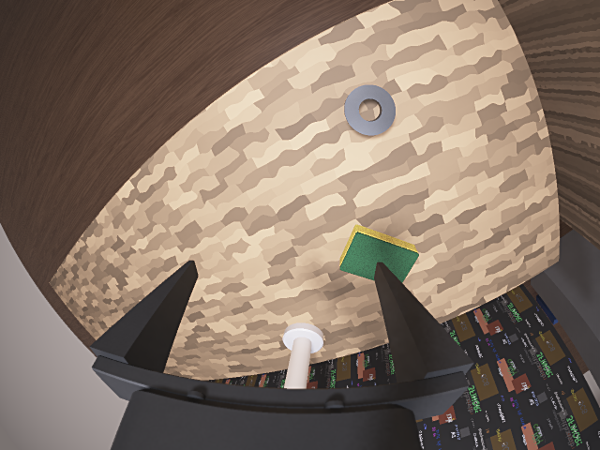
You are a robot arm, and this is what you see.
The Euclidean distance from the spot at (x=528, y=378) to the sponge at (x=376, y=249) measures 60 cm.
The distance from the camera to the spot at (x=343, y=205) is 41 cm.
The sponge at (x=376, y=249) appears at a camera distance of 40 cm.
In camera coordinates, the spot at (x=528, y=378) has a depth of 41 cm.
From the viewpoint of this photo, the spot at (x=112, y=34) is 102 cm away.
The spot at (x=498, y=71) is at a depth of 27 cm.
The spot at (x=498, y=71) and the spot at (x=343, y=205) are 34 cm apart.
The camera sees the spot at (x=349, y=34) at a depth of 30 cm.
